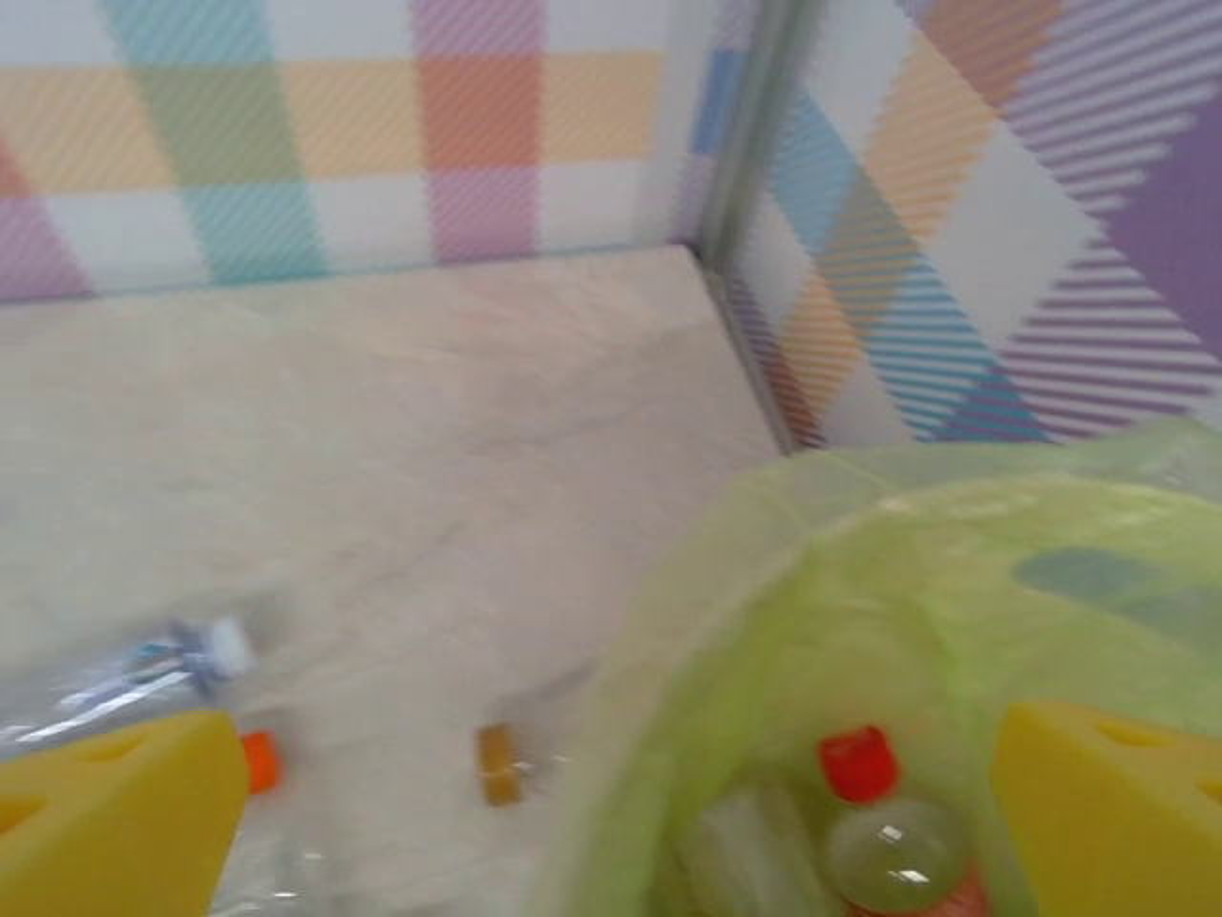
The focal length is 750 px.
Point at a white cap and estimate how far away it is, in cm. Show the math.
Pixel: (231, 654)
Opposite edges: (219, 620), (239, 676)
Apparent span = √((239 − 219)² + (676 − 620)²) = 59 px
True span ≈ 3.1 cm
Depth = focal length × true span / apparent span = 750 × 3.1 / 59 = 39.4 cm
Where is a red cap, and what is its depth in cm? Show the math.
Pixel: (860, 763)
Opposite edges: (850, 734), (872, 801)
Apparent span = √((872 − 850)² + (801 − 734)²) = 71 px
True span ≈ 2.9 cm
Depth = focal length × true span / apparent span = 750 × 2.9 / 71 = 30.6 cm
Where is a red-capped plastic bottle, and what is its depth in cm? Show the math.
Pixel: (898, 851)
Opposite edges: (823, 850), (954, 814)
Apparent span = √((954 − 823)² + (850 − 814)²) = 136 px
True span ≈ 5.5 cm
Depth = focal length × true span / apparent span = 750 × 5.5 / 136 = 30.3 cm
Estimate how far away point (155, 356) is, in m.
0.540
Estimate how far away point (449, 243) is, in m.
0.627
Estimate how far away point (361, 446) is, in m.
0.518
